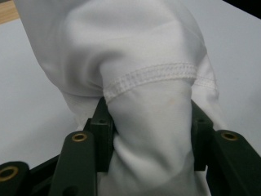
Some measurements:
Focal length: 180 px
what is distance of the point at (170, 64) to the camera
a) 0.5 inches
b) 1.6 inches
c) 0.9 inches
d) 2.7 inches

d)

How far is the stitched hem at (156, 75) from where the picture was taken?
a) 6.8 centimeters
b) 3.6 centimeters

a)

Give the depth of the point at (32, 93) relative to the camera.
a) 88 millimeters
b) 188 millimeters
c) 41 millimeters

b)

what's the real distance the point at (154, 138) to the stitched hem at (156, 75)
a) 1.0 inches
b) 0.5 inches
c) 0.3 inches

a)

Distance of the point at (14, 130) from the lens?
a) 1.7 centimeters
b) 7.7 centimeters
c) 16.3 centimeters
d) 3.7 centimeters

c)

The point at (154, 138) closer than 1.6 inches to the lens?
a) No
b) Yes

a)

